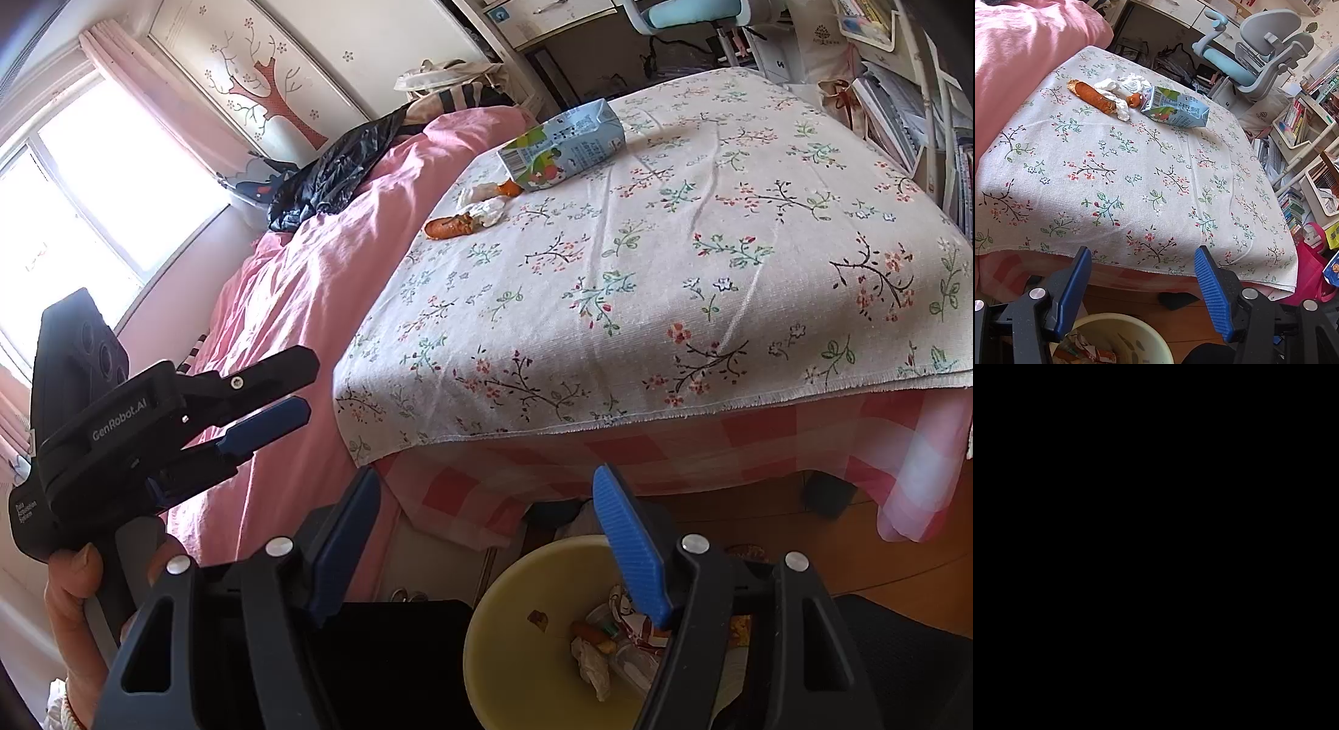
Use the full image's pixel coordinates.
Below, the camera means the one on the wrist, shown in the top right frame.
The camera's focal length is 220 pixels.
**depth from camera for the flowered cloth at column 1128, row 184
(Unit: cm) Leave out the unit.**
24.3

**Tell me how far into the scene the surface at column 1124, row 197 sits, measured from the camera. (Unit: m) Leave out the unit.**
0.227

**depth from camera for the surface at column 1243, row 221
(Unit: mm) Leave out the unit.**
315

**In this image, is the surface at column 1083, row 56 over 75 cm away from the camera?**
no

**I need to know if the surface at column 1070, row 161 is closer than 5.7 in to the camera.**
no

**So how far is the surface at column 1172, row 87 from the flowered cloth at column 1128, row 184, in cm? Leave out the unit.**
39.7

